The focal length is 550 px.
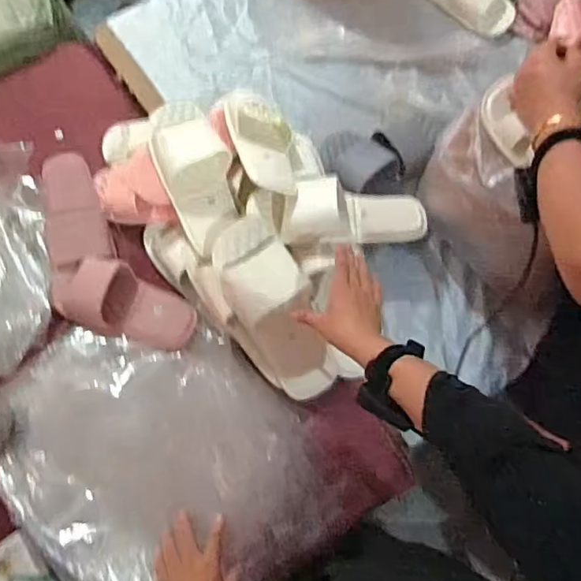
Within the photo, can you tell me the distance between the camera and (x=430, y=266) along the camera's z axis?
860 mm

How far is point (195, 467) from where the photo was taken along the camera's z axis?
2.357 ft

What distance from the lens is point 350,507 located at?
751mm

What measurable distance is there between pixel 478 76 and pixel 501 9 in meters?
0.140

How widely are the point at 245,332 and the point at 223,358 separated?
0.054m

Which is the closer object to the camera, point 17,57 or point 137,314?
point 137,314

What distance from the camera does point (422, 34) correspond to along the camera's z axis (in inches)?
40.37

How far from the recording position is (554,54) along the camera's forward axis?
0.642 metres

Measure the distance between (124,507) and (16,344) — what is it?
0.277 meters

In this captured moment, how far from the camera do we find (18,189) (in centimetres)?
86.5

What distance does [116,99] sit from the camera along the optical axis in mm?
961

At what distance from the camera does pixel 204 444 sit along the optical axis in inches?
28.79

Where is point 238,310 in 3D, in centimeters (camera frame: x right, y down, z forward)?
(-7.3, 2.9, 76.1)

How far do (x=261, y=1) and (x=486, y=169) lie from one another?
2.039 feet

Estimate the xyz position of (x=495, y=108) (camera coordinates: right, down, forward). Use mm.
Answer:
(267, -238, 719)

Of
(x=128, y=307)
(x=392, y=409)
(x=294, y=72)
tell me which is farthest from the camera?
(x=294, y=72)

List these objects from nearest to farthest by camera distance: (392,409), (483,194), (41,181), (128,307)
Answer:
(392,409)
(483,194)
(128,307)
(41,181)

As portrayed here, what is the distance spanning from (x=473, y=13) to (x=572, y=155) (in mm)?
600

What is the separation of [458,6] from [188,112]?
1.881 ft

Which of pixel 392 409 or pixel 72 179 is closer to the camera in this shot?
pixel 392 409

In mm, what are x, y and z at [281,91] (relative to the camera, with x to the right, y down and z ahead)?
(-17, -357, 969)

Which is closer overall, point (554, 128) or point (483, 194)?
point (554, 128)

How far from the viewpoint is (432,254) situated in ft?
2.821
